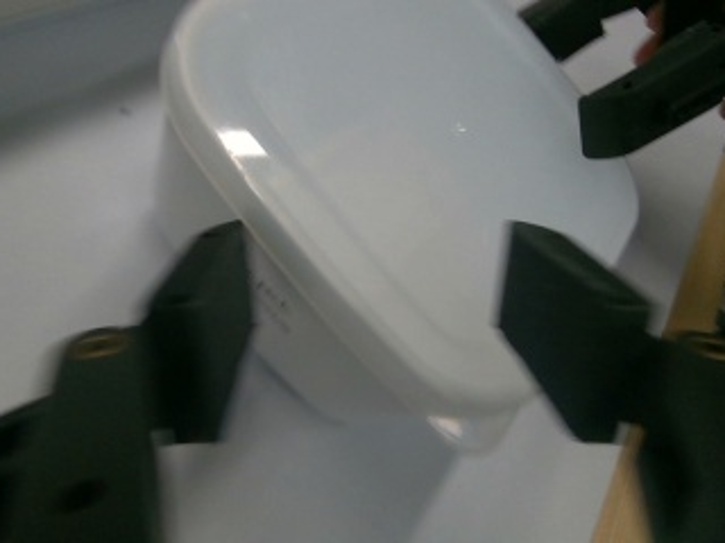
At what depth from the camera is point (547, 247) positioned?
0.091 m

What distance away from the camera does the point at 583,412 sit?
83mm

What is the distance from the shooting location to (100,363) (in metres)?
0.067

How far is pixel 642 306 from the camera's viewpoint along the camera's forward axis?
2.98 inches

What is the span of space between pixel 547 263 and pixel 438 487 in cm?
9.8

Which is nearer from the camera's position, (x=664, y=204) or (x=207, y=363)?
(x=207, y=363)

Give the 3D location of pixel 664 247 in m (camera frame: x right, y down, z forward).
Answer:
(0.166, -0.013, 0.276)

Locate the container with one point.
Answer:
(397, 170)

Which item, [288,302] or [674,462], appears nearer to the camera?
[674,462]

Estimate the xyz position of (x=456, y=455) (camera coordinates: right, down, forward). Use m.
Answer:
(0.031, 0.061, 0.164)

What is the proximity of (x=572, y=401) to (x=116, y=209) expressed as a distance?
5.34 inches

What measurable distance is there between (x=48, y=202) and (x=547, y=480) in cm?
18.7

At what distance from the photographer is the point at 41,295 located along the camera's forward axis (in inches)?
5.12

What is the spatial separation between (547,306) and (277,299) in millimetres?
58

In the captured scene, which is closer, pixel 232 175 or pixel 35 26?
pixel 232 175

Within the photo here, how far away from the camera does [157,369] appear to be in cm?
7.4

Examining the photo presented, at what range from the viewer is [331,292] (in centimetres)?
10.2

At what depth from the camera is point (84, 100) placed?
0.160 m
